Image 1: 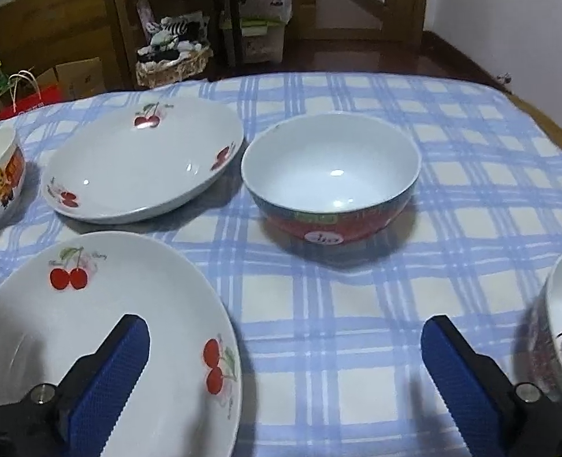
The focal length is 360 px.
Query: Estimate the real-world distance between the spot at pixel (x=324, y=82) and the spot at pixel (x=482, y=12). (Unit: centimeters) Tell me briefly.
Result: Close to 148.5 centimeters.
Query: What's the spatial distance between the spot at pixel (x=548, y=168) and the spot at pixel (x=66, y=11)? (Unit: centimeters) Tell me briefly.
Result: approx 158.0 centimeters
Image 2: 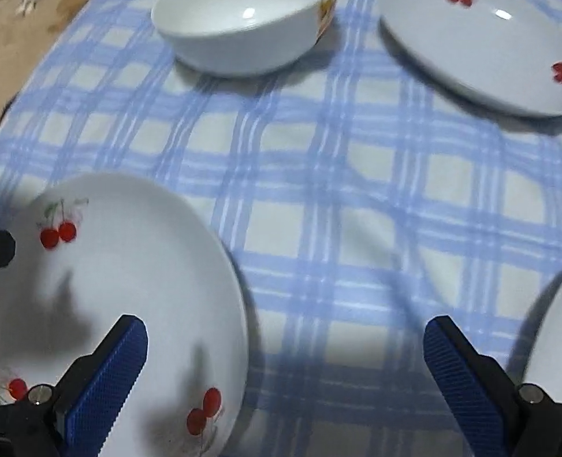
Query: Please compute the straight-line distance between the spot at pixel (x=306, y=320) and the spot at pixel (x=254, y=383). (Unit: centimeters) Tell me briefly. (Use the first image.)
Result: Close to 4.4 centimeters.
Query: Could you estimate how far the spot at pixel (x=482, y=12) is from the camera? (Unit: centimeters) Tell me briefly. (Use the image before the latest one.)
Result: Looks like 124.2 centimeters.
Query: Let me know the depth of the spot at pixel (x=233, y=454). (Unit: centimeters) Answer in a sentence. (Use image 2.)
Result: I'd estimate 14.6 centimeters.
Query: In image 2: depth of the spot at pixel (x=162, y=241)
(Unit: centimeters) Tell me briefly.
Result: Close to 18.7 centimeters.
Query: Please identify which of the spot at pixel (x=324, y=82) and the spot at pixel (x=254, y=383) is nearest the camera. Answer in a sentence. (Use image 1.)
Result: The spot at pixel (x=254, y=383) is nearer the lens.
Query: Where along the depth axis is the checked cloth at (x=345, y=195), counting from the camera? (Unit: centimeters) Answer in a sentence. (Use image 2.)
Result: It's 18.7 centimeters away.
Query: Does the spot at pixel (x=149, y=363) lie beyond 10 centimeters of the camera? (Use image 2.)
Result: Yes
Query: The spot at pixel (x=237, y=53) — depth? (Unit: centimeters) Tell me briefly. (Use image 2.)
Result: 19.6 centimeters.
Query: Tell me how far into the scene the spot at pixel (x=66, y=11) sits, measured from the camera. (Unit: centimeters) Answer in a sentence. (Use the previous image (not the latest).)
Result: It's roughly 103.5 centimeters from the lens.
